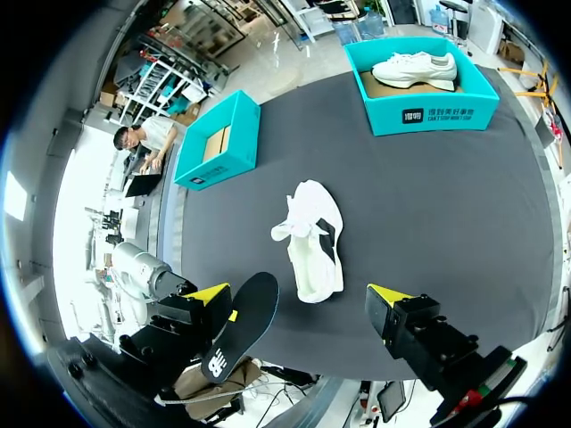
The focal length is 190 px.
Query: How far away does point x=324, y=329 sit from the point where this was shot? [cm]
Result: 42 centimetres.
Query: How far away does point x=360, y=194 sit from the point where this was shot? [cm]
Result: 44 centimetres.
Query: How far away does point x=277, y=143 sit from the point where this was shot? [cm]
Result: 60 centimetres.
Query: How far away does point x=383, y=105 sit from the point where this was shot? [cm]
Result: 32 centimetres.
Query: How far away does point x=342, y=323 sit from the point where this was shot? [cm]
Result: 41 centimetres.
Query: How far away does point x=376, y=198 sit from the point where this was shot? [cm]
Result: 42 centimetres.
